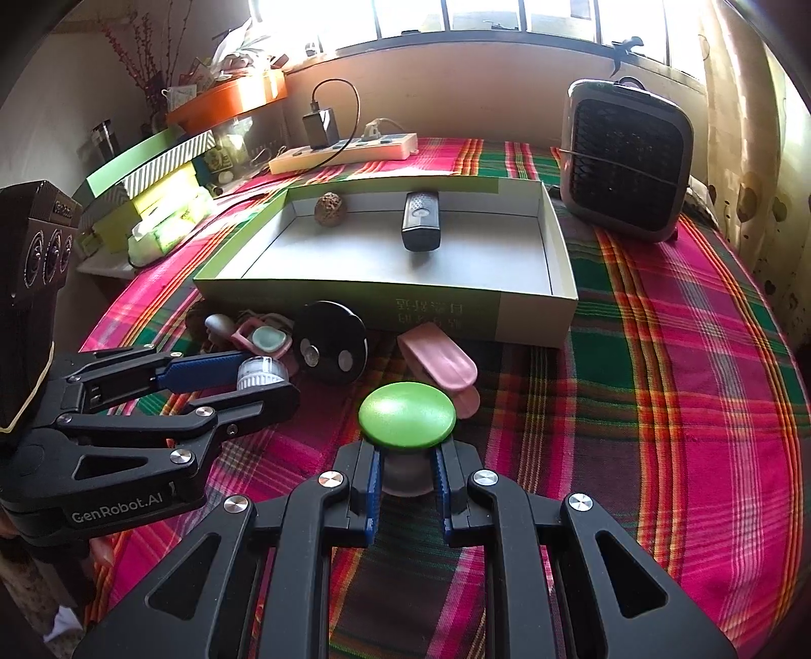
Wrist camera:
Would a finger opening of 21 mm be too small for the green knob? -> yes
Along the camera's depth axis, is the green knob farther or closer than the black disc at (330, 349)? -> closer
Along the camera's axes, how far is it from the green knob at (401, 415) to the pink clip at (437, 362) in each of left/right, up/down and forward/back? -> right by 15 mm, then up by 16 mm, then forward by 26 mm
